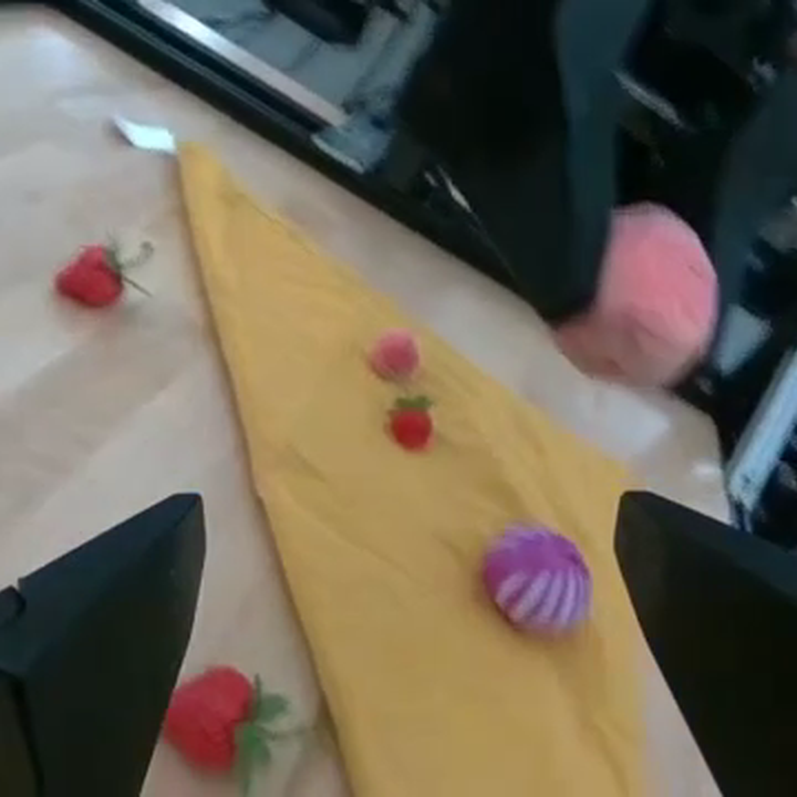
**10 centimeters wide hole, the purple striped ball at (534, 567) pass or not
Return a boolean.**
true

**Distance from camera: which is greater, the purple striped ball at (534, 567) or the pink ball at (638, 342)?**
the purple striped ball

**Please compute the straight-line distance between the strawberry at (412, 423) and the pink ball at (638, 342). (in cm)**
29.6 centimeters

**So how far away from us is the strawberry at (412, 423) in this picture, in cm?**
41.7 centimeters

